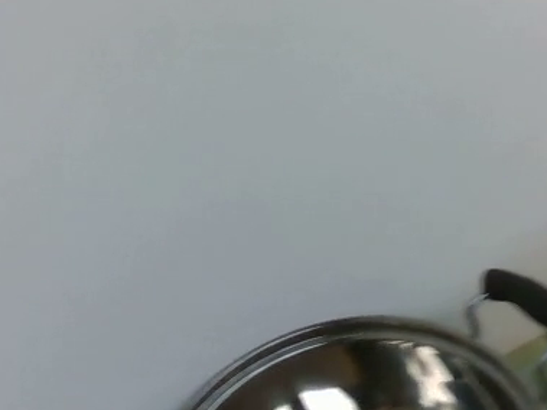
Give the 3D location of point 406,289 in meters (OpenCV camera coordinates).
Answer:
(0.090, 0.058, 0.591)

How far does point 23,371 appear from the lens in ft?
1.674

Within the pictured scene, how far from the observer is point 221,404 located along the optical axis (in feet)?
1.891

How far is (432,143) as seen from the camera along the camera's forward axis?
0.537 m

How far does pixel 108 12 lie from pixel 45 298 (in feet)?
0.547

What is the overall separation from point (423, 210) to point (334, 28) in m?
0.149

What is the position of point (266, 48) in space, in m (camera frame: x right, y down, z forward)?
(-0.004, -0.083, 0.460)

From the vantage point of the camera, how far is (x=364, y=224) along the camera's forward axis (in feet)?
1.801

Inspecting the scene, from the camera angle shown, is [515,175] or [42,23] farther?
[515,175]

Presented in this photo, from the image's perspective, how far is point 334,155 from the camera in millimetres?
511

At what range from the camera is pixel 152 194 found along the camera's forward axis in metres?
0.480

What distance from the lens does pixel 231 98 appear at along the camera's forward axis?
467mm

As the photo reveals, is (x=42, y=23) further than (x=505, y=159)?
No

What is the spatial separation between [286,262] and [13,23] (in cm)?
22.0

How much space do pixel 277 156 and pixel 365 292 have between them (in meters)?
0.133

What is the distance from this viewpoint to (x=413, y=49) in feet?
1.630

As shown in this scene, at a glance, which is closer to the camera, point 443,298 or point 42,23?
point 42,23

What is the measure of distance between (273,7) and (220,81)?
4.7 centimetres

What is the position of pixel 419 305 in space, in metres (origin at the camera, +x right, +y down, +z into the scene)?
(0.101, 0.070, 0.602)

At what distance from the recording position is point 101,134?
17.78 inches

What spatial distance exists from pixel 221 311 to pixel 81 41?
198mm
